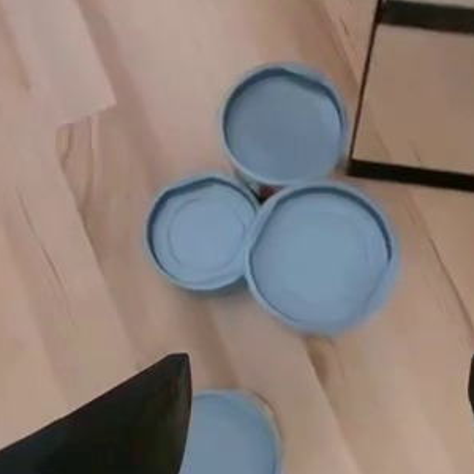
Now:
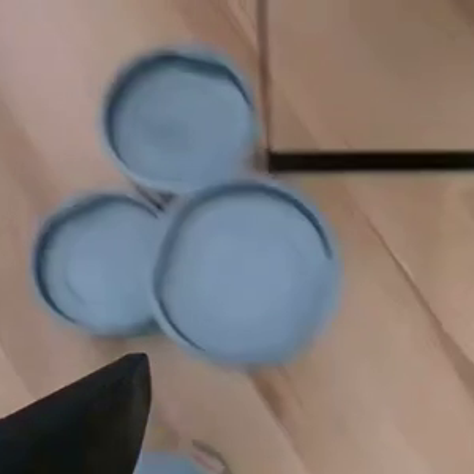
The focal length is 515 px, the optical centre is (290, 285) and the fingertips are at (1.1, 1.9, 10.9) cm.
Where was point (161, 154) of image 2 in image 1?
[264, 151]
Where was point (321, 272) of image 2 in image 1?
[381, 269]
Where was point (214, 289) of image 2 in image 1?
[293, 267]
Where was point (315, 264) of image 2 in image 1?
[376, 261]
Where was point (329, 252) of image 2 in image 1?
[390, 252]
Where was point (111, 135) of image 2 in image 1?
[226, 129]
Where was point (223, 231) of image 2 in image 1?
[307, 223]
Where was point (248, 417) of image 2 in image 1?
[298, 378]
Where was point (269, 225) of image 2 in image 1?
[344, 223]
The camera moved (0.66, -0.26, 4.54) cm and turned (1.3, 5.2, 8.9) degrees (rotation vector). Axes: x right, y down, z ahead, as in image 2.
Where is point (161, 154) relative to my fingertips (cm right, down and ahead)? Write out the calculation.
Same point in image 1: (264, 151)
Lens distortion: small
With the camera's turn undone = (264, 151) rotated by (-1.3, -5.2, -8.9) degrees = (198, 171)
Parallax in x = 198 - 161 = 37 px
Pixels from centre = 198 - 290 = -92 px
Depth = (focal length * move right - pixels from centre * move ahead) / parallax = (515 * 0.66 - (-92) * 4.54) / 37 = (339.9 - (-417.68)) / 37 = 757.58 / 37 = 20.5 cm
Right of the camera = (x - centre x) * depth / focal length = (161 - 290) * 20.5 / 515 = -5.1 cm
Down from the camera = (y - centre y) * depth / focal length = (154 - 285) * 20.5 / 515 = -5.2 cm
From the fingertips = (right, down, depth) - fingertips = (-5.1, -5.2, 20.5) - (1.1, 1.9, 10.9) = (-6.2, -7.1, 9.6) cm
Between the fingers? no
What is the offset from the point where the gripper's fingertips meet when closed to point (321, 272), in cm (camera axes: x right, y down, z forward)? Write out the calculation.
Same point in image 1: (381, 269)
Lens distortion: small, but the parallax is too slight for a reliable depth
Estimated depth ~ 17.5 cm
Right of the camera = (x - centre x) * depth / focal length = (321 - 290) * 17.5 / 515 = 1.1 cm
Down from the camera = (y - centre y) * depth / focal length = (272 - 285) * 17.5 / 515 = -0.4 cm
From the fingertips = (right, down, depth) - fingertips = (1.1, -0.4, 17.5) - (1.1, 1.9, 10.9) = (0.0, -2.3, 6.6) cm
Between the fingers? no
